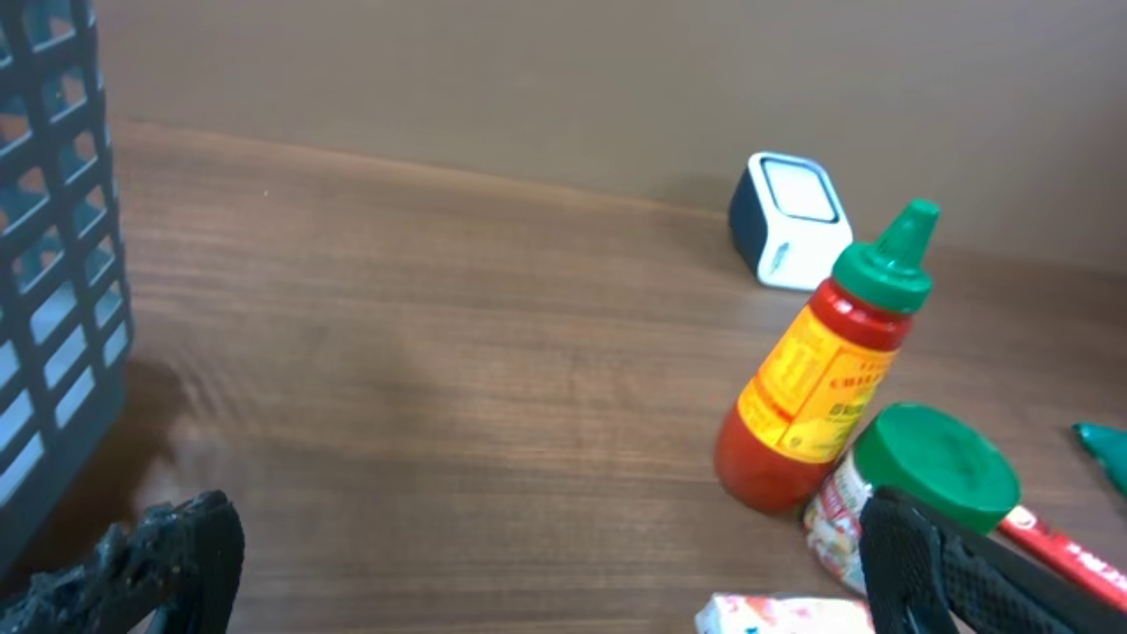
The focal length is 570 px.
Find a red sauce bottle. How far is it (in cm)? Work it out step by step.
Position in the image: (796, 412)
Endpoints: (744, 500), (923, 201)
Span in pixels = sqrt((923 - 744)^2 + (500 - 201)^2) = 348 px
Physical span ≈ 17.9 cm
Depth = focal length * physical span / span in pixels = 570 * 17.9 / 348 = 29.3 cm
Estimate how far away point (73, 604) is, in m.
0.061
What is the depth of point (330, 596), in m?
0.244
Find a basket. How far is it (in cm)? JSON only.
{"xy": [64, 289], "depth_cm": 22.4}
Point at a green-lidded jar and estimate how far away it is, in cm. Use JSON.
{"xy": [921, 455], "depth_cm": 26.5}
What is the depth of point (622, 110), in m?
0.583
